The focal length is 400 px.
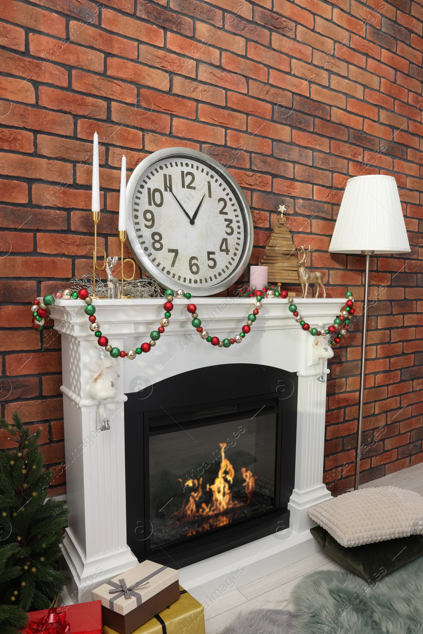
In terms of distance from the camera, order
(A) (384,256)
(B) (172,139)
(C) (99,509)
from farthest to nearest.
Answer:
1. (A) (384,256)
2. (B) (172,139)
3. (C) (99,509)

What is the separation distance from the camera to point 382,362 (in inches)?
98.6

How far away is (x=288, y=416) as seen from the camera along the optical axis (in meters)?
1.81

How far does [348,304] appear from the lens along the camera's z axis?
1816 mm

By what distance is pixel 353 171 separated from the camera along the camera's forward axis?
2262 millimetres

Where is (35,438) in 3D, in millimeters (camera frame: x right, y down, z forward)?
(-537, 372, 1226)

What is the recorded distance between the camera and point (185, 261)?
1.55 m

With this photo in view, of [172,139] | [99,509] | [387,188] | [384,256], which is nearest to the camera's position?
[99,509]

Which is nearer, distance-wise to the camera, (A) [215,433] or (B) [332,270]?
(A) [215,433]

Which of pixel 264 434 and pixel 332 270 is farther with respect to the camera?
pixel 332 270

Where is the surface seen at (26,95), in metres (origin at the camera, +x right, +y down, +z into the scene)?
(-0.60, -0.72, 1.31)

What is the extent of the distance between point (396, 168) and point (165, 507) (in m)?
2.31

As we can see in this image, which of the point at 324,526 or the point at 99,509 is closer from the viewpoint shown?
the point at 99,509

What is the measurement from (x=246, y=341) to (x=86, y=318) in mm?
671

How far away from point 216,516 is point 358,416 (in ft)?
3.17

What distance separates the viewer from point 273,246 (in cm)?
179

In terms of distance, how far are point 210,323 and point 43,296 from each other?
588mm

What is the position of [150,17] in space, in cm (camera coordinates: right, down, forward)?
(-23, -113, 152)

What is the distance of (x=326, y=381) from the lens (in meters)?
2.05

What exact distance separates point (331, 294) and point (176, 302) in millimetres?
1164

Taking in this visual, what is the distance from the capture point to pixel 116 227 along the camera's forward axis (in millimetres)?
1489

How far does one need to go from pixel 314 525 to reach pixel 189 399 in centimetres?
92

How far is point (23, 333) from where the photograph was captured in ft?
4.45
